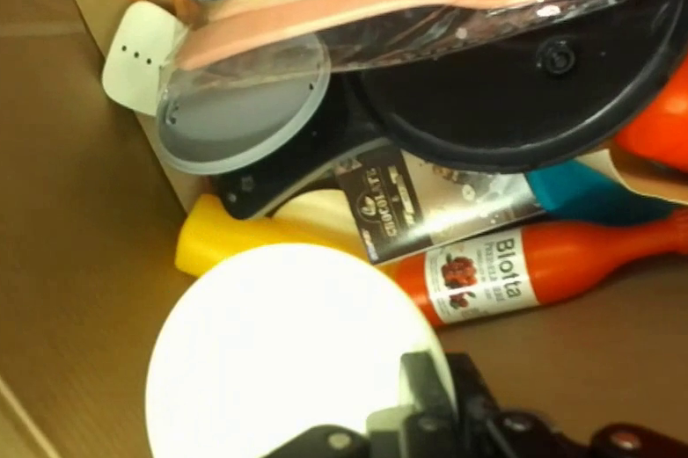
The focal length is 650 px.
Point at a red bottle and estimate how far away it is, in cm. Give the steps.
Location: (519, 268)
Edges: (540, 223), (557, 301)
Size in the image = √((557 - 540)² + (301 - 223)²) = 80 px
True size ≈ 2.9 cm
Distance from the camera = focal length · true size / size in the image = 650 · 2.9 / 80 = 23.6 cm
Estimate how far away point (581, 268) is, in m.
0.232
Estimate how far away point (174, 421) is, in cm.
18.7
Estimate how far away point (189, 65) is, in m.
0.244
